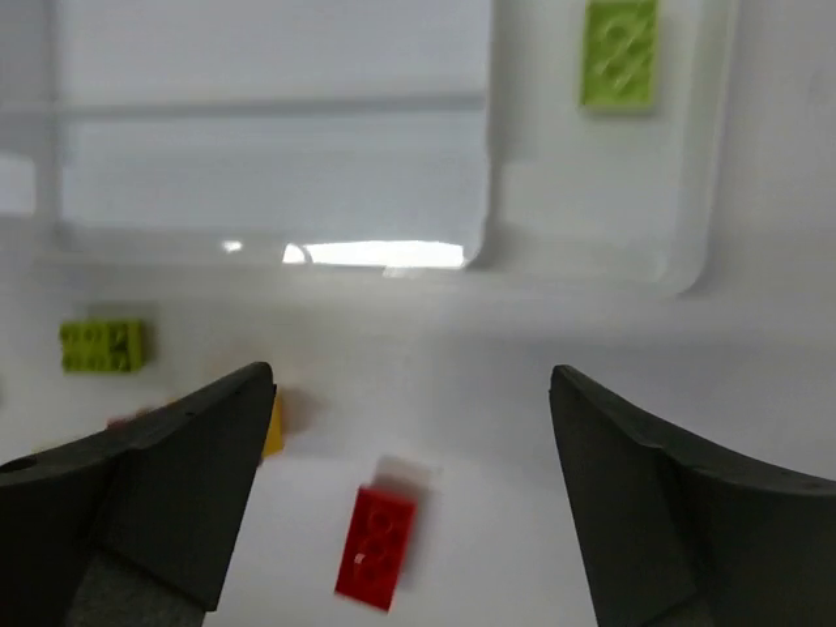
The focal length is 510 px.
Operator: Passing an item from the spot of the block at (384, 515) to the spot of the lime green two-tube brick at (622, 26), which image direction does it move: right or left?
Robot: right
Operator: If a cloth were dragged sideways across the view toward the right, which would be the final one it met, the lime green two-tube brick at (622, 26) or the block at (384, 515)?
Robot: the lime green two-tube brick
